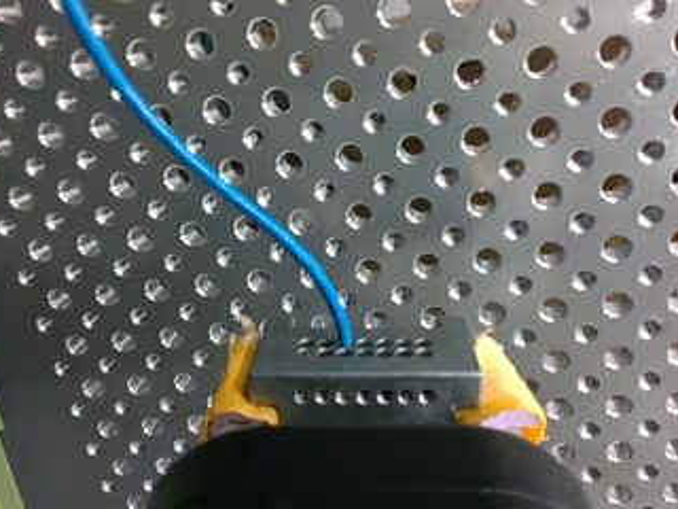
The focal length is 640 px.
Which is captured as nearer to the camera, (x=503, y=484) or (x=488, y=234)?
(x=503, y=484)

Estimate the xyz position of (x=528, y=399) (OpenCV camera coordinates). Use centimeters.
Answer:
(3.4, 2.6, 11.4)

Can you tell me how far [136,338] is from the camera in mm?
247

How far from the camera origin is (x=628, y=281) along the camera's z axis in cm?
20.6

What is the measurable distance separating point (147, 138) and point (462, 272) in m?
0.115

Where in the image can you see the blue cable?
(221, 181)

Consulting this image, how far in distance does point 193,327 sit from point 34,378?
7.7 cm

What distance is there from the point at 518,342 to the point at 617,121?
0.080 m

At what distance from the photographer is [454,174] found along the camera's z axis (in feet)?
0.677

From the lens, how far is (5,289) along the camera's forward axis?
249 mm

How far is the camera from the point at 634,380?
219 mm

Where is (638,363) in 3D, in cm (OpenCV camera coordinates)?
(10.3, 3.7, 21.6)

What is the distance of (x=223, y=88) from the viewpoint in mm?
204

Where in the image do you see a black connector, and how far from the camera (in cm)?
(365, 372), 11.2 cm

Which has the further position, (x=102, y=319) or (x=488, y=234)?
(x=102, y=319)

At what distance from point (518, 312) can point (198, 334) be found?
0.118 metres

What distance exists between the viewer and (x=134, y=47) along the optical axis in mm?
205

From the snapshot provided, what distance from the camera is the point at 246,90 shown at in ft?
0.667

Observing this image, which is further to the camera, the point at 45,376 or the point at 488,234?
the point at 45,376
